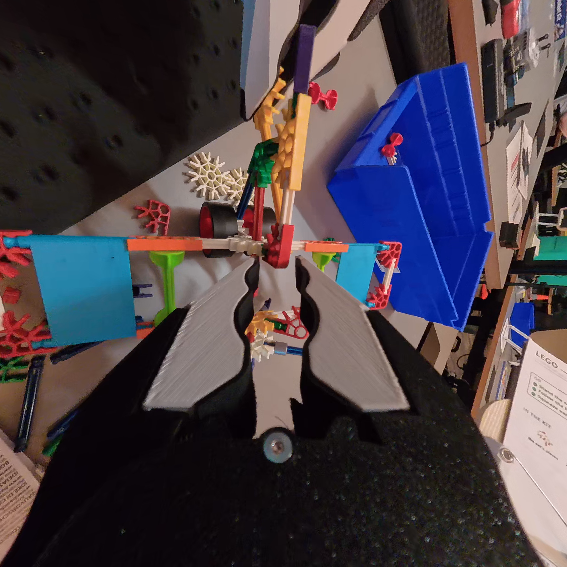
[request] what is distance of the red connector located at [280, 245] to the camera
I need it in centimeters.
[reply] 12.6
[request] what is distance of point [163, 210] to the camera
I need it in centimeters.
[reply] 19.4
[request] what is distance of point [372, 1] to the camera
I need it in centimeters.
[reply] 13.1
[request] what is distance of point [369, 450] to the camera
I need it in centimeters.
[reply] 5.1
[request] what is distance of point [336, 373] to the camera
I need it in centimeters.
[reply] 7.1
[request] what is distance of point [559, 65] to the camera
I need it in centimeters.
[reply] 138.8
